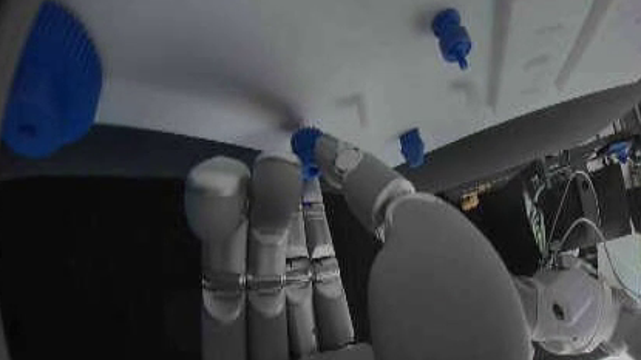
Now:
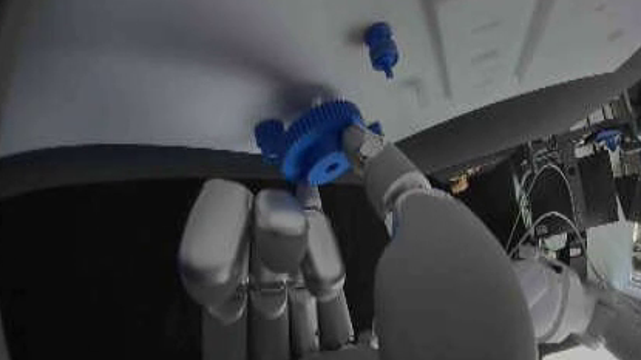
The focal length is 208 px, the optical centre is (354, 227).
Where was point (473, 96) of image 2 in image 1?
[513, 105]
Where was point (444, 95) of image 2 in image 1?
[488, 101]
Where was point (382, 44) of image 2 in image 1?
[456, 31]
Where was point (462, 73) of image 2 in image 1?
[512, 78]
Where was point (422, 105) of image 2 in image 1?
[464, 112]
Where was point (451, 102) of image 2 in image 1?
[494, 109]
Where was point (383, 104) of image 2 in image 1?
[429, 108]
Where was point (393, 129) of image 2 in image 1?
[429, 137]
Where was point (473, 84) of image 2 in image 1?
[518, 91]
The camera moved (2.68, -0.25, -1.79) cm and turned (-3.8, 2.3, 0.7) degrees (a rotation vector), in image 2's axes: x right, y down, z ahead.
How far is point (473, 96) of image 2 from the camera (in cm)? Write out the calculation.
In image 1: (513, 105)
Lens distortion: too large to triangulate
Depth: about 16.1 cm
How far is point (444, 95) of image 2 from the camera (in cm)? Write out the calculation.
In image 1: (488, 101)
Lens distortion: too large to triangulate
Depth: about 15.8 cm
